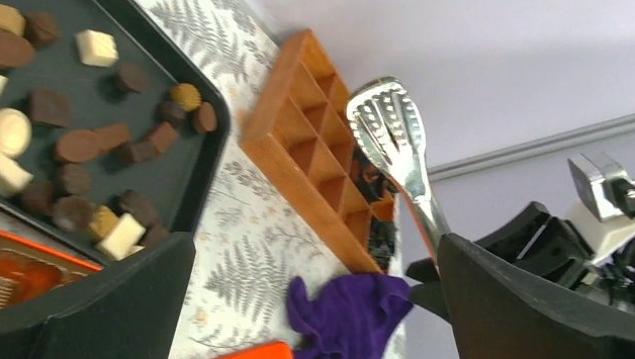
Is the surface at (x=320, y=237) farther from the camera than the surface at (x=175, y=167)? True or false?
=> True.
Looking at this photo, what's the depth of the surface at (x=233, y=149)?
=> Approximately 0.531 m.
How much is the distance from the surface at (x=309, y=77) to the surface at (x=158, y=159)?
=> roughly 0.300 m
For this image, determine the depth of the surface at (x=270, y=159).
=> Estimated at 0.546 m.
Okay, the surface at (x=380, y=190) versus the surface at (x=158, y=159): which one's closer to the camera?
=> Looks like the surface at (x=158, y=159).
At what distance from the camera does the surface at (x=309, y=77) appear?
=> 0.653 m, roughly.
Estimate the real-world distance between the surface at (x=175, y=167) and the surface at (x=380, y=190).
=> Roughly 0.372 m.
